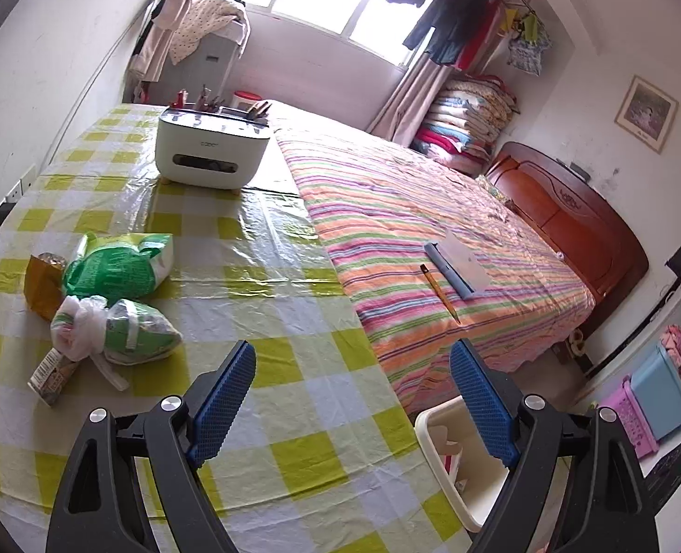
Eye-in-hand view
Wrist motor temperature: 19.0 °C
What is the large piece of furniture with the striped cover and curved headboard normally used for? Sleeping or resting
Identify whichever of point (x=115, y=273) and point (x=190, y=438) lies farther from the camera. point (x=115, y=273)
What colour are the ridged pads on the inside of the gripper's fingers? The ridged pads are blue.
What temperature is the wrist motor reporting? The wrist motor is reporting 19.0 °C.
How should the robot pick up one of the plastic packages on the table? Grip it gently around its body so the plastic doesn't tear and spill what's inside.
